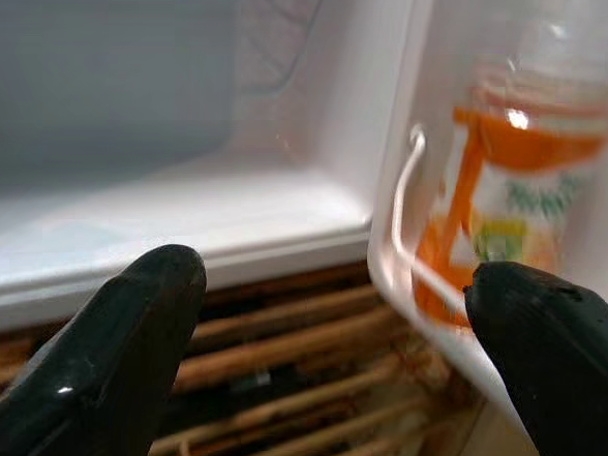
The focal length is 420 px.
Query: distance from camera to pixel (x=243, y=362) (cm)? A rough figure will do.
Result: Estimated at 27 centimetres.
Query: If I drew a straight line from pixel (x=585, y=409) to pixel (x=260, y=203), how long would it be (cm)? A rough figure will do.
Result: About 30 centimetres.
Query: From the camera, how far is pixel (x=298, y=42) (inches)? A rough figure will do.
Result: About 16 inches from the camera.
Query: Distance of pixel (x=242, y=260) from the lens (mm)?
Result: It's roughly 300 millimetres from the lens.
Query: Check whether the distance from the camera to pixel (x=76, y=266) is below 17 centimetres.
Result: No.
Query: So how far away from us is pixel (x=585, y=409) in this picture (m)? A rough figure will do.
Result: It's about 0.06 metres away.
